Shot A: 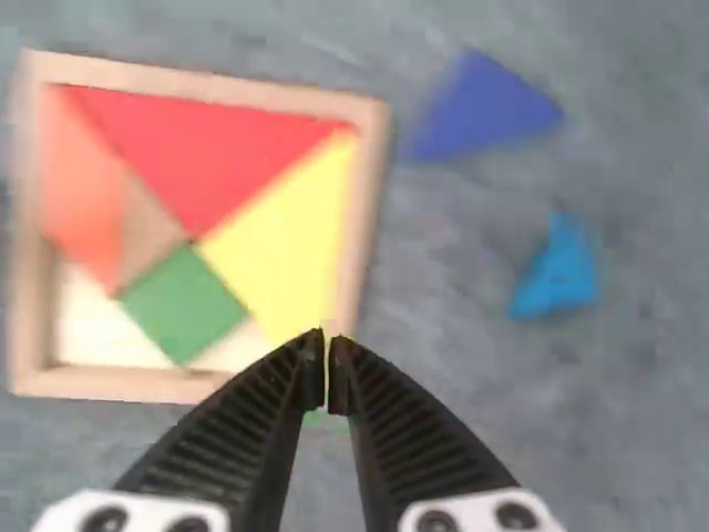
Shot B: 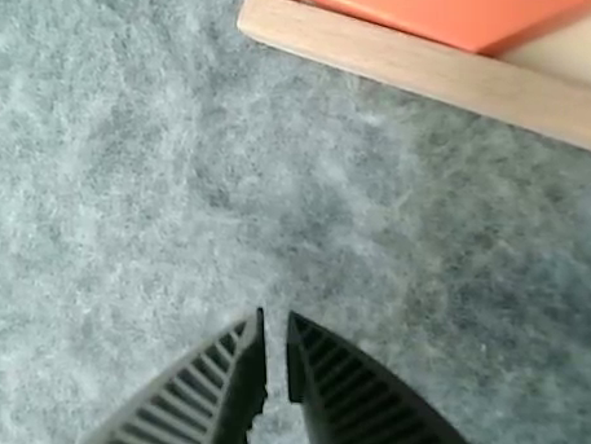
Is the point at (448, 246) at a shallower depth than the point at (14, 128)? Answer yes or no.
yes

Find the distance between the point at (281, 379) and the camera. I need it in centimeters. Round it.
15

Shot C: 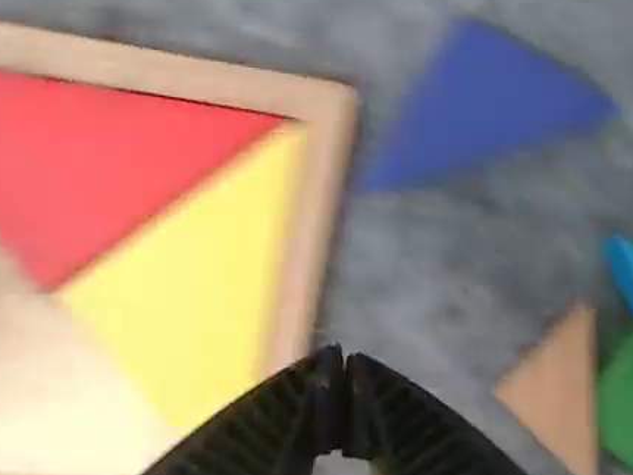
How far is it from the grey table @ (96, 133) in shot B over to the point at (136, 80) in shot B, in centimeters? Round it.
2

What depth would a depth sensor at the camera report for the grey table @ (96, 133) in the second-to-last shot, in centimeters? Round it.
18

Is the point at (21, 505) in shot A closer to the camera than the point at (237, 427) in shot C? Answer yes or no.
no

